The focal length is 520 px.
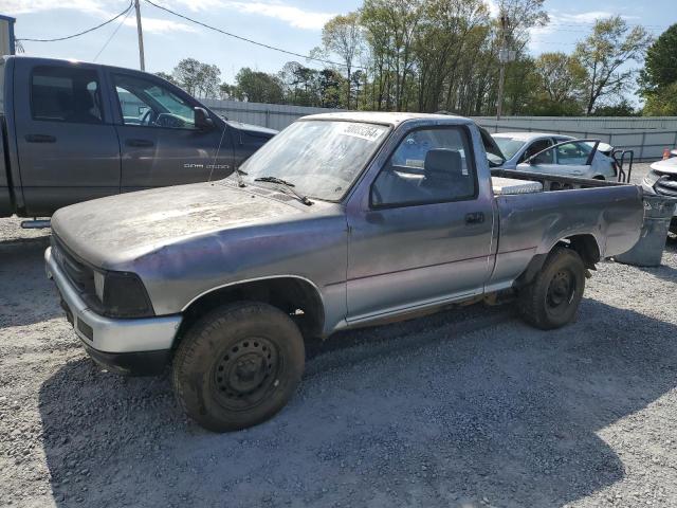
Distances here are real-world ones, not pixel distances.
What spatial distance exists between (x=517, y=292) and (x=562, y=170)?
5.65m

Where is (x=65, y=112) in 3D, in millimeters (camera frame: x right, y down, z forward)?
(-2979, -1538, 5668)

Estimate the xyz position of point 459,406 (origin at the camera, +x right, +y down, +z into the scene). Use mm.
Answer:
(809, 1021, 3475)

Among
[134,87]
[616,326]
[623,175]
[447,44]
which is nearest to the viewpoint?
[616,326]

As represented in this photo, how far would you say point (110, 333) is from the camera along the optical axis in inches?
102

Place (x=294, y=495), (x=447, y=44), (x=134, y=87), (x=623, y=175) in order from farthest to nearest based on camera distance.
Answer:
(x=447, y=44), (x=623, y=175), (x=134, y=87), (x=294, y=495)

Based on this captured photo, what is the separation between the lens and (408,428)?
320cm

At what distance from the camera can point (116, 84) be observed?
19.4 feet

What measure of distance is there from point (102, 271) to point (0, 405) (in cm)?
137

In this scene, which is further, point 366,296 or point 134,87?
point 134,87

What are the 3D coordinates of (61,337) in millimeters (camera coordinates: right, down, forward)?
(-2205, 662, 4148)

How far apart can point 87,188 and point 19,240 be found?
184 cm

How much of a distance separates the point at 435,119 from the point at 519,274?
1.55 meters

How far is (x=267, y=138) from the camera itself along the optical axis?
6.76 m

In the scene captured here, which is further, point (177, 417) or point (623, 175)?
point (623, 175)

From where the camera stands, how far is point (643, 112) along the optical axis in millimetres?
52656

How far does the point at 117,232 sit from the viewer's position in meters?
2.92

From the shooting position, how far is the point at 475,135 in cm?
398

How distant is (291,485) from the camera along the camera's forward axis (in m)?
2.68

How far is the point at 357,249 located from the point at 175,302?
1.15 metres

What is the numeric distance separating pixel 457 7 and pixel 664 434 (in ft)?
157

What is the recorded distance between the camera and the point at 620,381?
3975 mm

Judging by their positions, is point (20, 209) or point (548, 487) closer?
point (548, 487)
